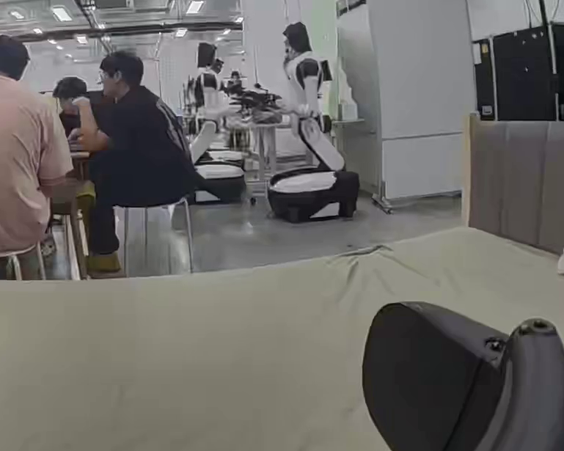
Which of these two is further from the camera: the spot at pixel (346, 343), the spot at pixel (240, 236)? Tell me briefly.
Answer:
It would be the spot at pixel (240, 236).
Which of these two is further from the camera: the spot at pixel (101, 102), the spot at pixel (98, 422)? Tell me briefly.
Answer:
It would be the spot at pixel (101, 102).
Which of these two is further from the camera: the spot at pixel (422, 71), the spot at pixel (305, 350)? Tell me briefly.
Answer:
It would be the spot at pixel (422, 71).
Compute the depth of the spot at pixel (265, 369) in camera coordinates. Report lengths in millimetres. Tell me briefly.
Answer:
Maybe 744 millimetres.
